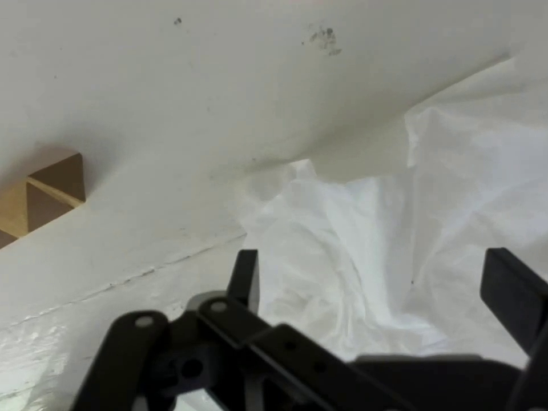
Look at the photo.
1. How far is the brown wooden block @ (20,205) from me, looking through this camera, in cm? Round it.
18 cm
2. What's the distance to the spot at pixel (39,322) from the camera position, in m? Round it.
0.22 m
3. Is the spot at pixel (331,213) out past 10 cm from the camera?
yes
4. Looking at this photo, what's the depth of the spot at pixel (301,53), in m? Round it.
0.18 m
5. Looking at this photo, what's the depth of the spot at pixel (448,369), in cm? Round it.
9 cm
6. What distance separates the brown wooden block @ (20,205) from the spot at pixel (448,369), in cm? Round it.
17 cm
